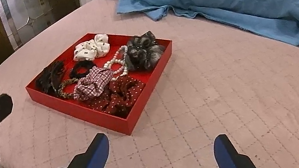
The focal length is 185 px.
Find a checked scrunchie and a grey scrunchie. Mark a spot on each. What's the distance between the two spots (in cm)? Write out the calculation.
Checked scrunchie: at (94, 85), depth ≈ 27.4 cm
Grey scrunchie: at (143, 54), depth ≈ 35.1 cm
Offset across the image ≈ 9.2 cm
Depth offset = 35.1 − 27.4 = 7.7 cm
Distance = √(offset across the image² + depth offset²) = √(9.2² + 7.7²) = 12.0 cm
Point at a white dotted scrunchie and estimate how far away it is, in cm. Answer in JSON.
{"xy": [91, 49], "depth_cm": 39.7}
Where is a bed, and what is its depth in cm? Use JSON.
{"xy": [239, 120], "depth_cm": 27.5}
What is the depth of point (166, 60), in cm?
38.4
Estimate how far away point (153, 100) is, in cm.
31.8
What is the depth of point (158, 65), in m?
0.335
